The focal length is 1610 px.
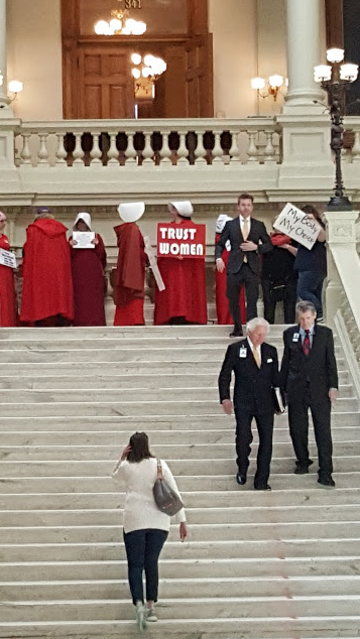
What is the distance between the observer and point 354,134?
2256 centimetres

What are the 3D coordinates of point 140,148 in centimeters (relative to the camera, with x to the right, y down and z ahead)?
(-56, -243, 2289)

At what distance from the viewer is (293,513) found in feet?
43.2

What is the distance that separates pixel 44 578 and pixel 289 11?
11985mm

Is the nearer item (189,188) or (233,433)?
(233,433)

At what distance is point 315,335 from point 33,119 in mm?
12170

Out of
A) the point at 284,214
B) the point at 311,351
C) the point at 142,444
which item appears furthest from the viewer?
the point at 284,214

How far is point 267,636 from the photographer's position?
1187 cm

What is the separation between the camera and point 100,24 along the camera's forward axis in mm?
26972

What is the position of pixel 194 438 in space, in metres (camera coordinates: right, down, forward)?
(0.13, 1.06, 14.33)

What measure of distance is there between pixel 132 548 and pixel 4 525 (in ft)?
6.75

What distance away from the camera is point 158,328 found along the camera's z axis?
16.7 metres

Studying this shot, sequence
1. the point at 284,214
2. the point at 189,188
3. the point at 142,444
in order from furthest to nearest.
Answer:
the point at 189,188 > the point at 284,214 > the point at 142,444

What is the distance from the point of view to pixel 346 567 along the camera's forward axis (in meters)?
12.6

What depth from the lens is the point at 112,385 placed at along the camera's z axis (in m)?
15.3

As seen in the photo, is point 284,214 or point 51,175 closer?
point 284,214

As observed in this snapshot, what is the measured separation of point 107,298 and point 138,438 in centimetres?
861

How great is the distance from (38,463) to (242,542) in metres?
2.12

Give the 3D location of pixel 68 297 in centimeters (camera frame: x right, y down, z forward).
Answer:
(-130, -25, 1862)

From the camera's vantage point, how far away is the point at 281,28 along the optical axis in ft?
83.0

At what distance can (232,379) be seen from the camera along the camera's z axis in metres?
15.5

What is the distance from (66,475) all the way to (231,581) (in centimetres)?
210

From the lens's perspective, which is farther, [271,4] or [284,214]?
[271,4]
